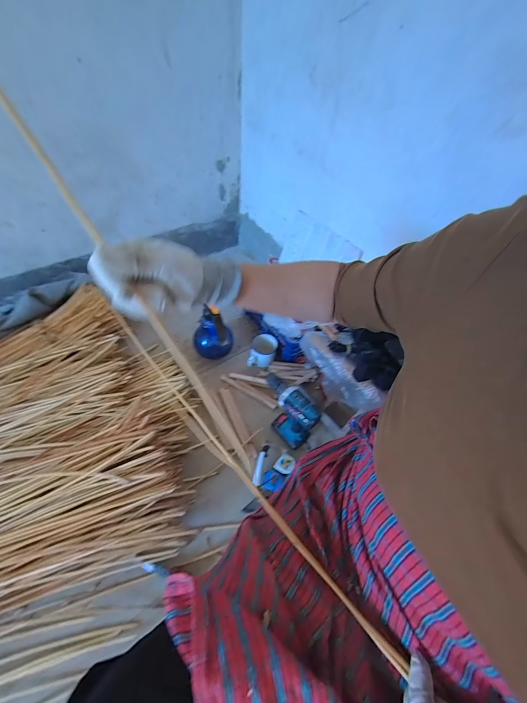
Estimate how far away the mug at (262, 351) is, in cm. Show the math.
Opposite edges: (267, 334), (259, 368)
Real span ≈ 12.6 cm
Span in the image = √((267 - 259)² + (368 - 334)²) = 35 px
Focal length ≈ 290 px
Distance from the camera = focal length × real span / span in the image = 290 × 12.6 / 35 = 104.4 cm
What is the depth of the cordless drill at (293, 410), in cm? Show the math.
Opposite edges: (266, 375), (312, 429)
Real span ≈ 20.9 cm
Span in the image = √((312 - 266)² + (429 - 375)²) = 71 px
Distance from the camera = focal length × real span / span in the image = 290 × 20.9 / 71 = 85.4 cm
